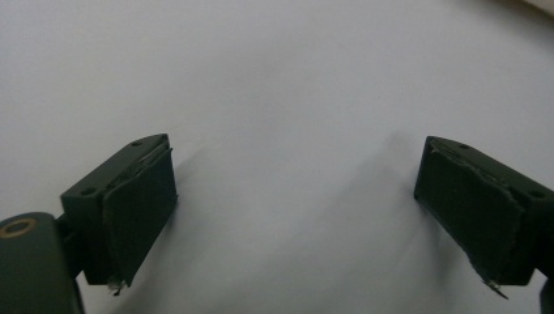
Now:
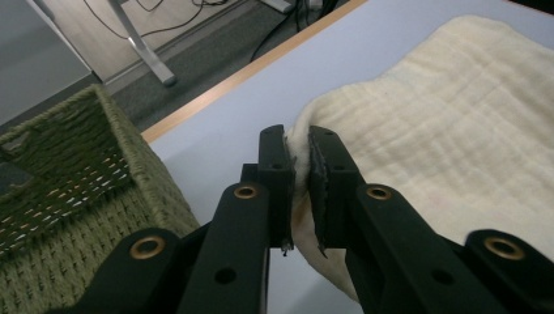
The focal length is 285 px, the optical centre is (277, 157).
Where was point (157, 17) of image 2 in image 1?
out of view
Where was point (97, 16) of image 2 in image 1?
out of view
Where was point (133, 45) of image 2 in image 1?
out of view
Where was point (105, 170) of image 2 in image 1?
out of view
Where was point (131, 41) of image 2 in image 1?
out of view
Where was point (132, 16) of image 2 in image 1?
out of view
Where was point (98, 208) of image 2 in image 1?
out of view
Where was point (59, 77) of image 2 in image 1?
out of view
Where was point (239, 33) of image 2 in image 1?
out of view
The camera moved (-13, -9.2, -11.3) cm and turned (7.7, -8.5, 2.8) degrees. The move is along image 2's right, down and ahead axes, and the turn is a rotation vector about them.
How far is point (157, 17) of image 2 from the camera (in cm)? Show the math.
In image 1: out of view, so can't triangulate
Depth by eye: about 169.5 cm
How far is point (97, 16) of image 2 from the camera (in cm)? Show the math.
In image 1: out of view, so can't triangulate
Depth by eye: about 173.7 cm
